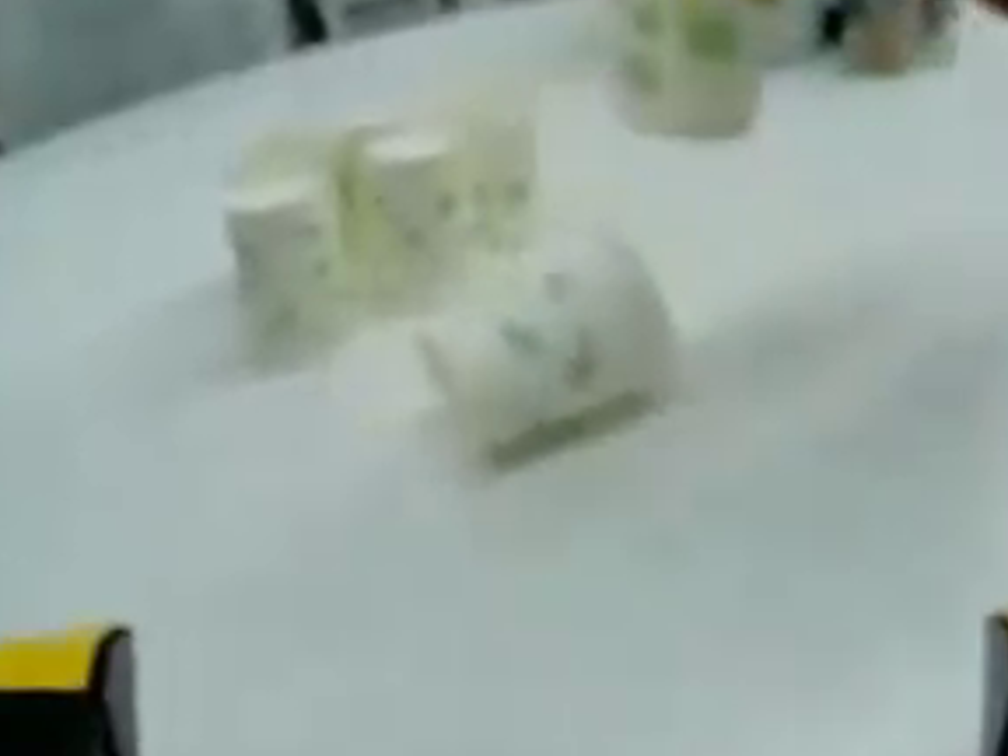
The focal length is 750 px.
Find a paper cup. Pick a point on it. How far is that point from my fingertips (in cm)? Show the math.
Where the fingertips would meet: pixel (516, 600), depth ≈ 12.4 cm
Paper cup: pixel (554, 344), depth ≈ 28.6 cm
Ahead = object depth - fingertip depth = 28.6 - 12.4 = 16.2 cm
Right of the fingertips ≈ 1.2 cm
Down from the fingertips ≈ -3.8 cm
Total distance = √(ahead² + right² + down²) = √(16.2² + 1.2² + (-3.8)²) = 16.7 cm
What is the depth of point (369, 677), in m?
0.212
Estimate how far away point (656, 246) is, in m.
0.440
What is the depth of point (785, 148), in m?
0.564
